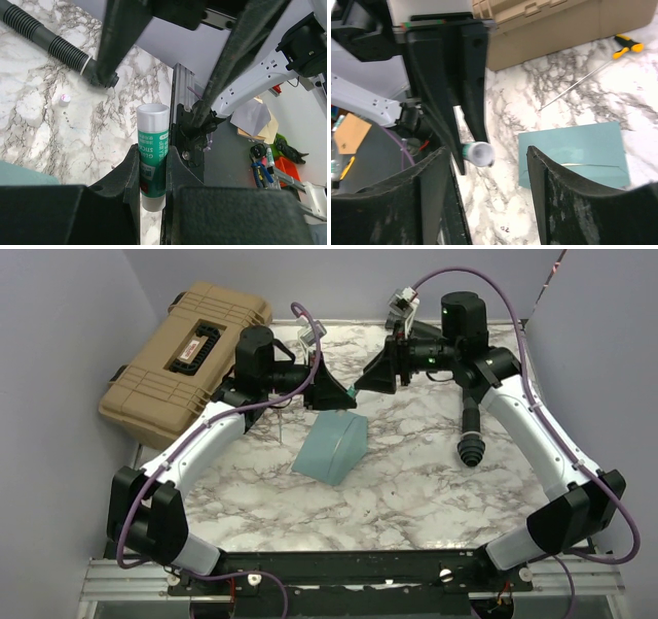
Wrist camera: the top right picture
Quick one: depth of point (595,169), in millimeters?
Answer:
Roughly 403 millimeters from the viewpoint.
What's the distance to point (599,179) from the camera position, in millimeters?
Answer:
Its depth is about 393 millimeters.
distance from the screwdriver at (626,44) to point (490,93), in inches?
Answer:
Looks like 13.9 inches.
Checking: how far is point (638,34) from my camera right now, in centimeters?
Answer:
45.8 centimeters or so.
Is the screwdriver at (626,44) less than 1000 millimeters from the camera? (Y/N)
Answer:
Y
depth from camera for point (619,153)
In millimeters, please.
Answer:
The camera is 394 millimeters from point (619,153).
